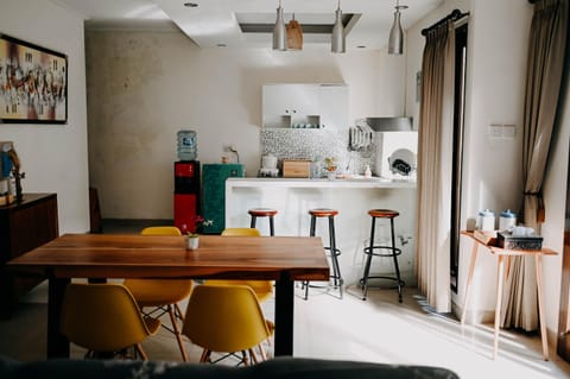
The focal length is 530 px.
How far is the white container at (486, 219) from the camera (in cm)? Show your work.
Opposite edges: (486, 209), (486, 231)
Real span: about 17.3 cm
Apparent span = 231 - 209 = 22 px
Distance = focal length * real span / apparent span = 530 * 17.3 / 22 = 416.8 cm
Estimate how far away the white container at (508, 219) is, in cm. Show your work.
Opposite edges: (507, 209), (507, 230)
Real span: about 15.9 cm
Apparent span = 230 - 209 = 21 px
Distance = focal length * real span / apparent span = 530 * 15.9 / 21 = 401.3 cm
